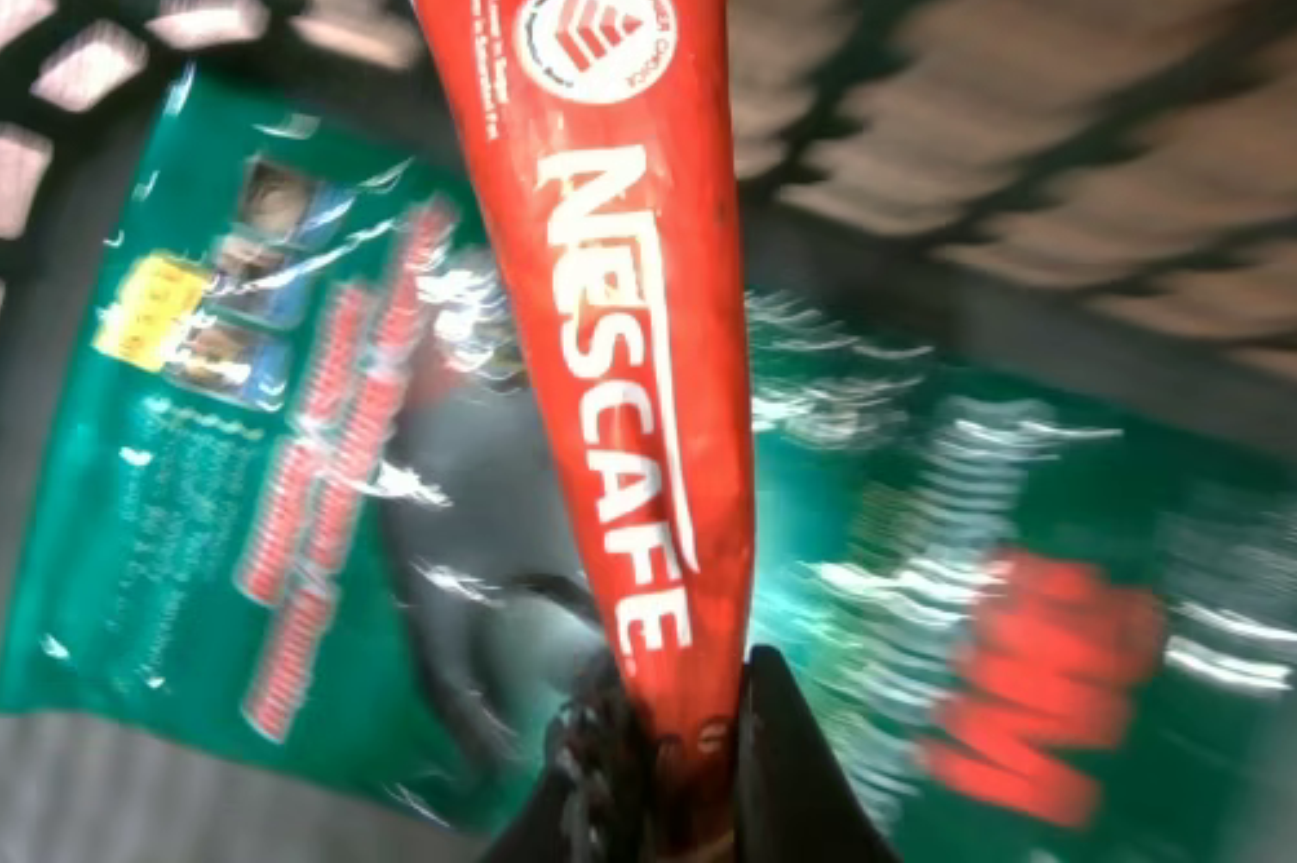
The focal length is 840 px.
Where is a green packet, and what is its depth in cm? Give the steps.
Location: (207, 621)
Endpoints: (239, 761), (391, 152)
Apparent span = √((391 − 239)² + (761 − 152)²) = 628 px
True span ≈ 13.5 cm
Distance = focal length × true span ÷ apparent span = 840 × 13.5 ÷ 628 = 18.1 cm
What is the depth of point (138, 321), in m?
0.174
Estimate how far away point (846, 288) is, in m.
0.178
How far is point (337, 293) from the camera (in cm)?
17.7
